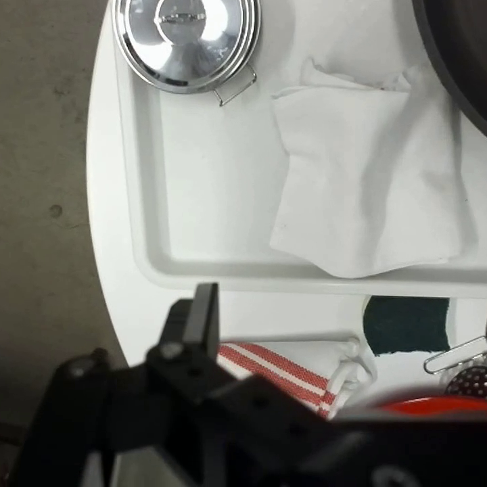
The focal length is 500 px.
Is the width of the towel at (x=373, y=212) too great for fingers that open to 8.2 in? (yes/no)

No.

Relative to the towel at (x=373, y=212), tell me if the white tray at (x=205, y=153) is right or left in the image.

Left.

